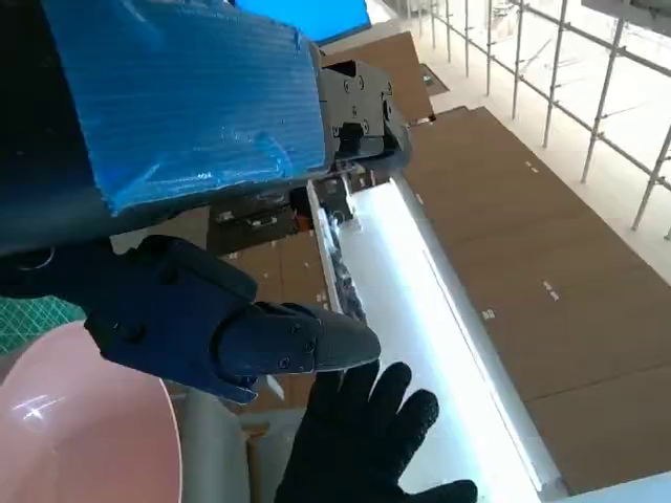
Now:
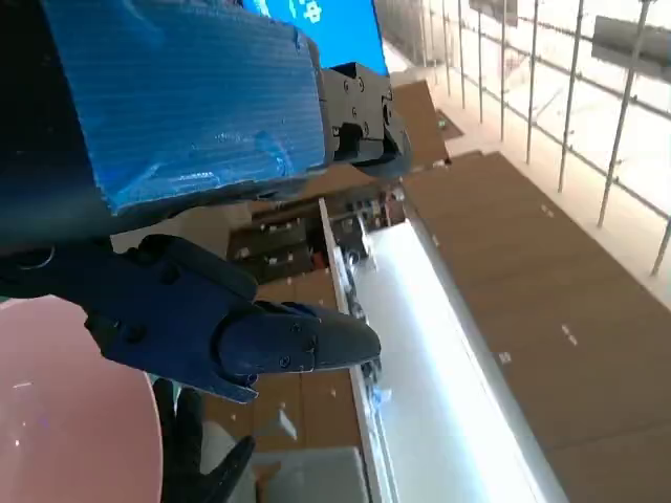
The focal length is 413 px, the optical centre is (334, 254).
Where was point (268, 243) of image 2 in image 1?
[251, 206]
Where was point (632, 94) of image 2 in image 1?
[621, 45]
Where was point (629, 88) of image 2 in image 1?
[618, 38]
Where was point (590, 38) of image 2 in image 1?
out of view
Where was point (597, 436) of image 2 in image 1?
[574, 386]
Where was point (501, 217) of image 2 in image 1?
[486, 175]
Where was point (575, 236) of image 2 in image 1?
[559, 193]
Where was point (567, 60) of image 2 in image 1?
[556, 9]
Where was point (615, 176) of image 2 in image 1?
[601, 131]
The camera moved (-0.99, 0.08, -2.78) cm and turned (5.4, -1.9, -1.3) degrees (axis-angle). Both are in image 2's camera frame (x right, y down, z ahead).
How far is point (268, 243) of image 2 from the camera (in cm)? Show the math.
Match in image 1: (251, 206)
Lens distortion: small
With the camera's turn undone = (251, 206) rotated by (-5.4, 1.9, 1.3) degrees = (266, 244)
Parallax in x = 266 − 268 = -2 px, too small to triangulate
Depth by eye ≈ 340.6 cm
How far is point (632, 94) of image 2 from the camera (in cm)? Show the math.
Match in image 1: (621, 45)
Lens distortion: small
With the camera's turn undone = (621, 45) rotated by (-5.4, 1.9, 1.3) degrees = (633, 94)
Parallax in x = 633 − 632 = 1 px, too small to triangulate
Depth by eye ≈ 293.9 cm
